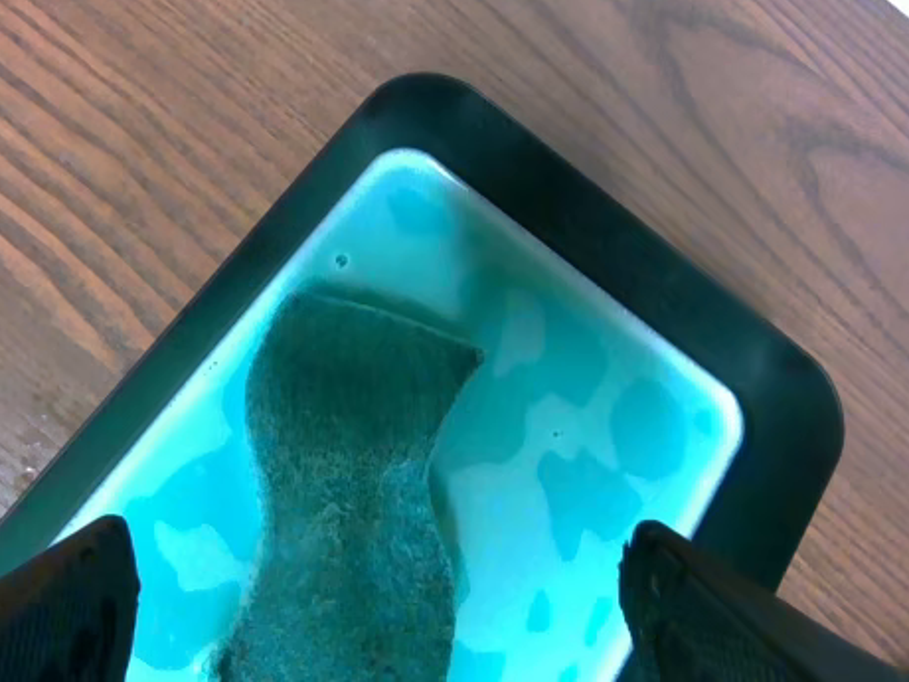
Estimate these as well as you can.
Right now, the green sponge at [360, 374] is 9.3 cm from the gripper tips.
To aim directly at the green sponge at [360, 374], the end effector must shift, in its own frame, down.
